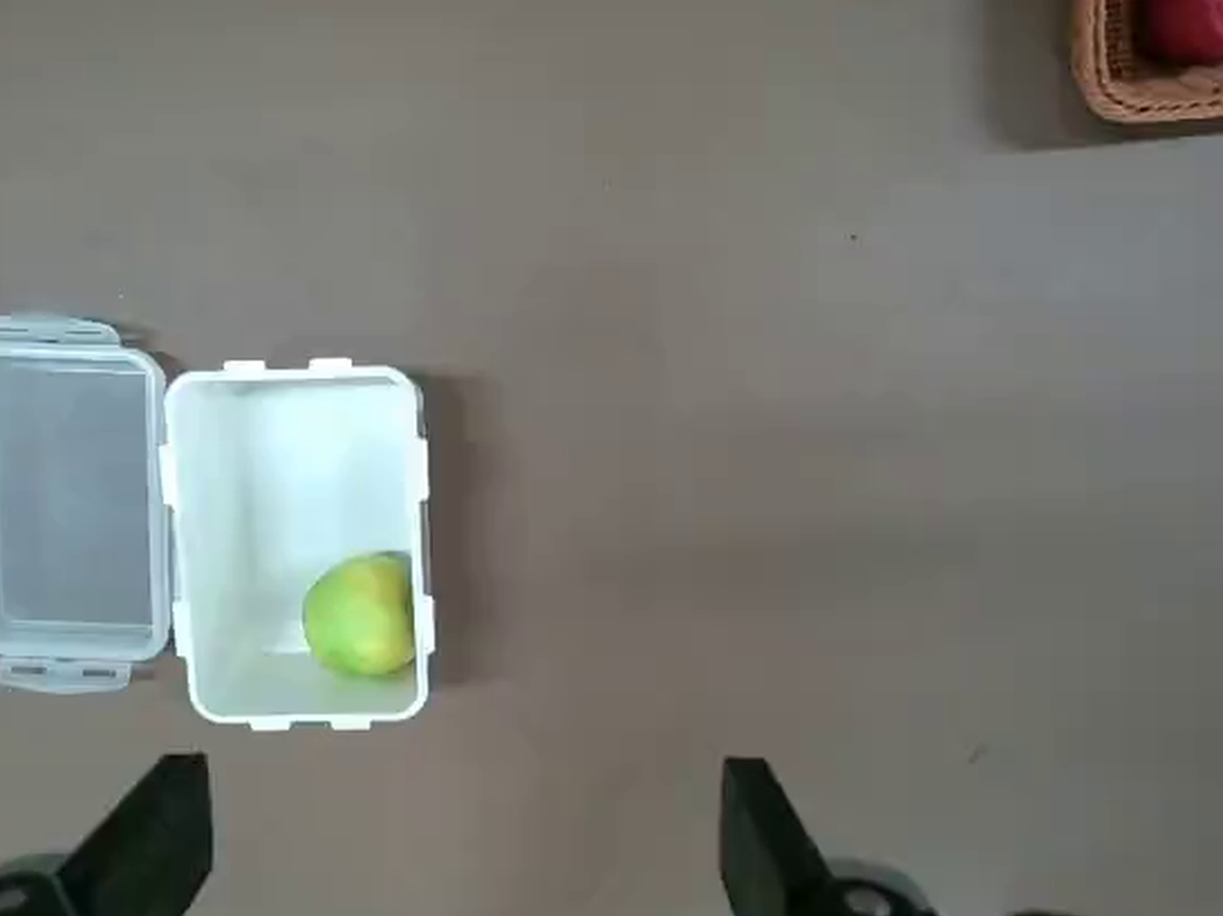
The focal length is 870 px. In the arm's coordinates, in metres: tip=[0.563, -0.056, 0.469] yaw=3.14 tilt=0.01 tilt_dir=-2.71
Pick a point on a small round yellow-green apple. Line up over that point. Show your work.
Small round yellow-green apple: at (361, 614)
Spot straight below the gripper: (509, 480)
Gap right in the image ≈ -0.096 m
Gap up in the image ≈ -0.080 m
Image right, in the arm's axes = (cos(yaw), sin(yaw)) = (cos(3.14), sin(3.14)) = (-1.000, 0.002)
Image up, in the arm's axes = (-sin(yaw), cos(yaw)) = (-0.002, -1.000)
Move = gap right × image right + gap up × image up = -0.096 × (-1.000, 0.002) + (-0.080) × (-0.002, -1.000) = (0.096, 0.080) m
Target = tip + move = (0.563, -0.056) + (0.096, 0.080) = (0.659, 0.024) m
Distance to move = √(0.096² + 0.080²) = 0.125 m
Lined up to begin with (within 0.02 m)? 0.125 ≥ 0.02, so no
